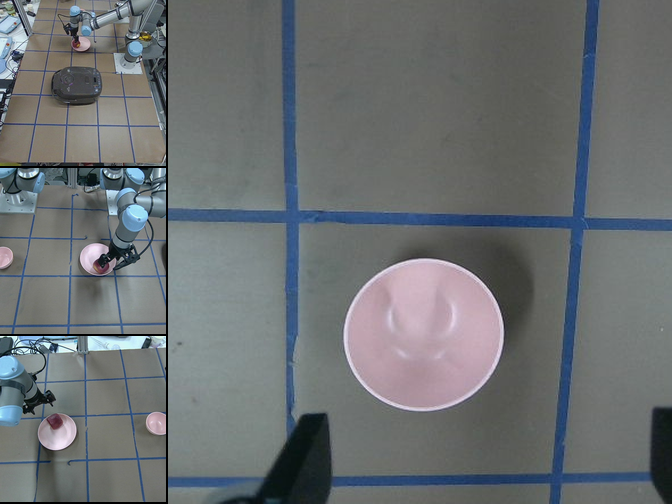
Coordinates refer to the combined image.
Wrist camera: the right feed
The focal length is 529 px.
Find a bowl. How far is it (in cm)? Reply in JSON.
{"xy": [423, 335], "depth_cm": 43.8}
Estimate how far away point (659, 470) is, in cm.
14.0
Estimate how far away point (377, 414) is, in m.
0.45
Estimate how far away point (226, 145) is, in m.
0.41
